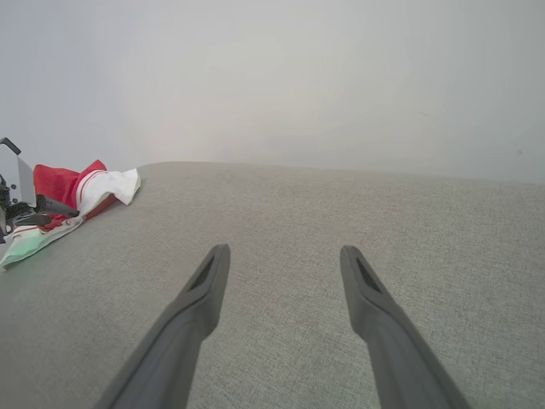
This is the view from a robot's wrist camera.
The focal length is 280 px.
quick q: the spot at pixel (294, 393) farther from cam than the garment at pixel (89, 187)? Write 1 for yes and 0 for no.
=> 0
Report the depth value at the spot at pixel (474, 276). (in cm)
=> 19.7 centimetres
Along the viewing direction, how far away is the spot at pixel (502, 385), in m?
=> 0.141 metres
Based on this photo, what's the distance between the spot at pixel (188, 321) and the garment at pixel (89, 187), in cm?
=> 47.5 centimetres
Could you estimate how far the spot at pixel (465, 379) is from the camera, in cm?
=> 14.8 centimetres
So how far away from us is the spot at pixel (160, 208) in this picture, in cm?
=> 40.8 centimetres
